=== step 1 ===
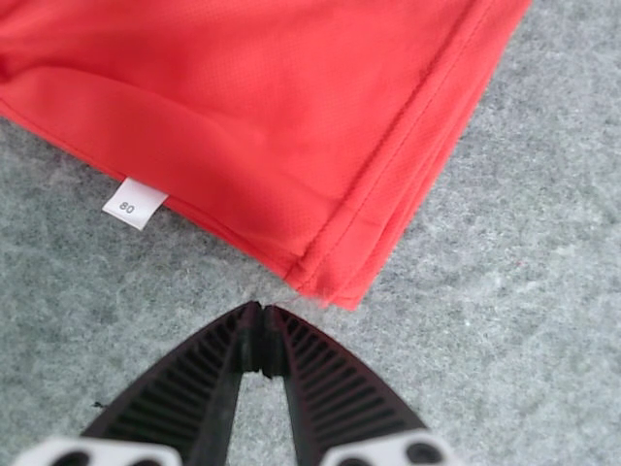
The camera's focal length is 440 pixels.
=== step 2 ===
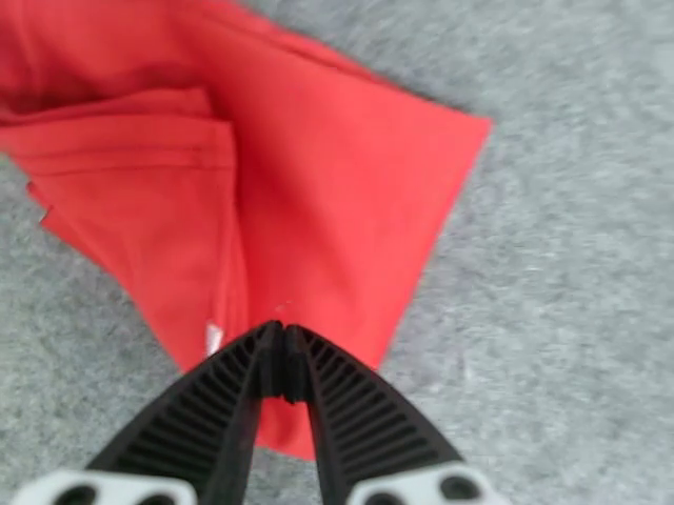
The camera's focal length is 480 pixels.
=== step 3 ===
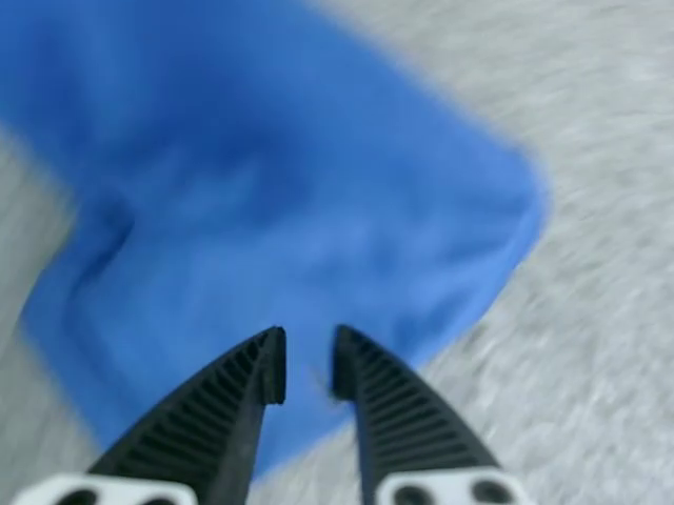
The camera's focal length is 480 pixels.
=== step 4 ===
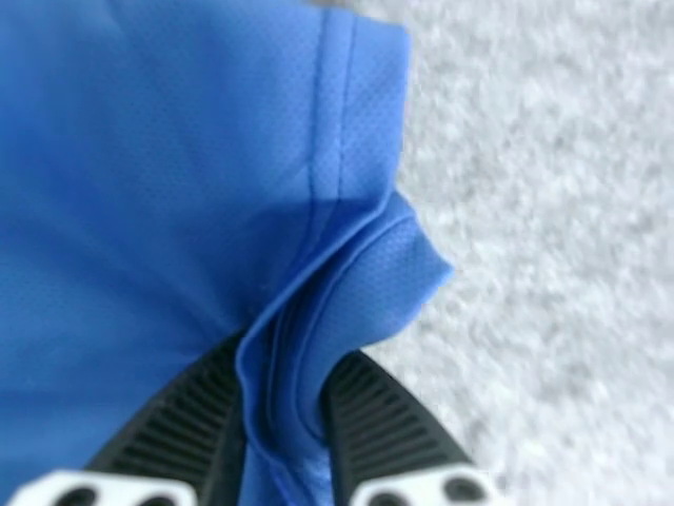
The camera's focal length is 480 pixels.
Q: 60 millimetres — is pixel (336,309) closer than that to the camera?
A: no
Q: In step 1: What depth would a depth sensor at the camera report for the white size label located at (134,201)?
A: 164 millimetres
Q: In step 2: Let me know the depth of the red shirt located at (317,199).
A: 192 millimetres
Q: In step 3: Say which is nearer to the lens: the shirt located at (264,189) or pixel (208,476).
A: pixel (208,476)
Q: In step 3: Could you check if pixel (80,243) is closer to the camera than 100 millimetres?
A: no
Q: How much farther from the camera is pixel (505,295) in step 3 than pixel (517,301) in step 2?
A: 33 millimetres
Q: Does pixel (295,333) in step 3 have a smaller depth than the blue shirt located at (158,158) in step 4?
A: no
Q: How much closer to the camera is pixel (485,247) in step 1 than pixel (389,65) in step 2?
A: 43 millimetres
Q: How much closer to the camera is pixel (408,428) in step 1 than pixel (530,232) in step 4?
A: 54 millimetres
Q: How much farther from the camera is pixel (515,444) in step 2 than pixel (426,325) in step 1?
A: 31 millimetres
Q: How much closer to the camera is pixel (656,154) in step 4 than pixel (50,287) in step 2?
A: 100 millimetres
